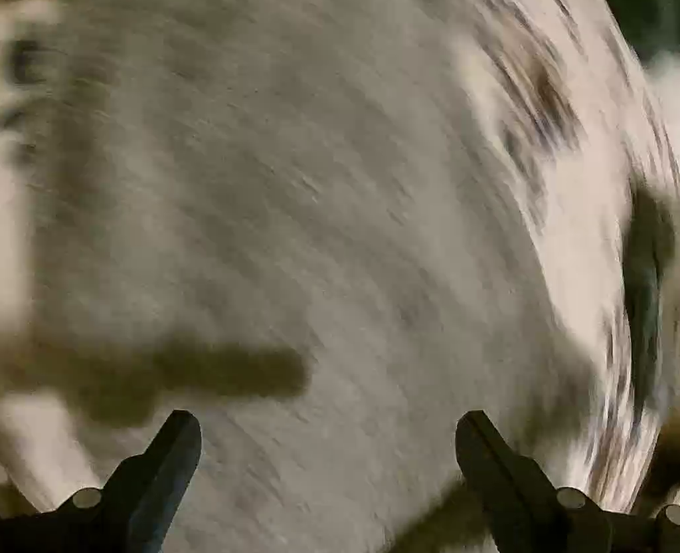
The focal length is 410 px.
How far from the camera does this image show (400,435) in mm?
223

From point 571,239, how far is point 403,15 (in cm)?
25.0

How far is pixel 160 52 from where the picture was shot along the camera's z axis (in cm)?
14.6

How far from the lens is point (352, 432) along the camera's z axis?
0.665ft

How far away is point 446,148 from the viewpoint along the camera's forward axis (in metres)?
0.232

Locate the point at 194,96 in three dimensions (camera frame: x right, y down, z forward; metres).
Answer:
(-0.062, -0.079, 0.156)

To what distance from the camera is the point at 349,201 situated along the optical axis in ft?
0.675

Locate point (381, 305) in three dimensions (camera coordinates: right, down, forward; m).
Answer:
(0.022, 0.015, 0.214)

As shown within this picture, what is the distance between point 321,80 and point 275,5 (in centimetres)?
5.0

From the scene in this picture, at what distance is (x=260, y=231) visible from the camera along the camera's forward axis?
0.174 m

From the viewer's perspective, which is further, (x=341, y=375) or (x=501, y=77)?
(x=501, y=77)

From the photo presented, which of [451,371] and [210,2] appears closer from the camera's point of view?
[210,2]

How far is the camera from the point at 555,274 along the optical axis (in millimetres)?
315

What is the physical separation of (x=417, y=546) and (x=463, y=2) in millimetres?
417

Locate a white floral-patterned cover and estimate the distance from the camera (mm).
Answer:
(576, 73), 432 mm

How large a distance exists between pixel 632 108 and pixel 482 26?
73.8 centimetres

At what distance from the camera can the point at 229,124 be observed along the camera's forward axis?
0.540 feet
